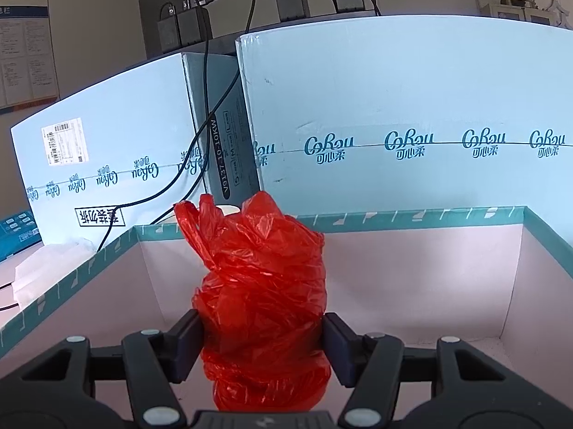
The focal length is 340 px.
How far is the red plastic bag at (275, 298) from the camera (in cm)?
12.6
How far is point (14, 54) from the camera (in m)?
1.46
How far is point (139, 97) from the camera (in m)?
0.38
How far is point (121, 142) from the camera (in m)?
0.42
